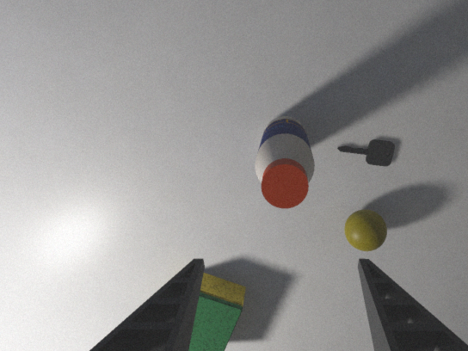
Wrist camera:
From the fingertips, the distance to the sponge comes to 0.249 m.
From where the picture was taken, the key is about 0.336 m away.
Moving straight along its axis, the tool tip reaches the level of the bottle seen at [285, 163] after 0.068 m.
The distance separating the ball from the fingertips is 0.187 m.
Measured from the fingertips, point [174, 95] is 0.230 m away.
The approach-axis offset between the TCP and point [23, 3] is 0.225 m.
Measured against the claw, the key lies right.
